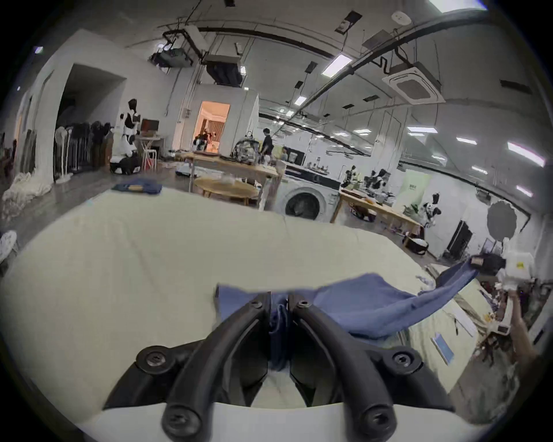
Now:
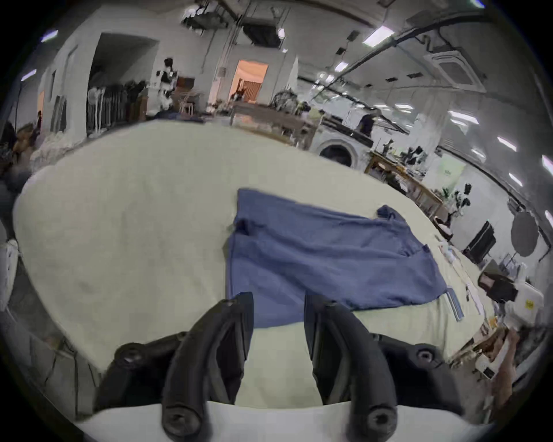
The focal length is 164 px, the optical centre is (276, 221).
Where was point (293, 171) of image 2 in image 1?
[261, 264]
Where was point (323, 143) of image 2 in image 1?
[289, 193]
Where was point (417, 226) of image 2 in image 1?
[398, 277]
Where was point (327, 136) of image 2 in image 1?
[292, 186]
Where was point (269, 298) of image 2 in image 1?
out of view
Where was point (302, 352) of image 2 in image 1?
out of view
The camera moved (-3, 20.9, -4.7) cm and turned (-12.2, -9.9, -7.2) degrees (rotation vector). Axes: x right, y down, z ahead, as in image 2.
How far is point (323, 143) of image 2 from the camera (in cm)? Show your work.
Same point in image 1: (289, 193)
Lens distortion: too large to triangulate
Estimated depth ≈ 142.0 cm
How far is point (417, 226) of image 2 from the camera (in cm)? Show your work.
Same point in image 1: (398, 277)
Lens distortion: too large to triangulate
Estimated depth ≈ 64.8 cm
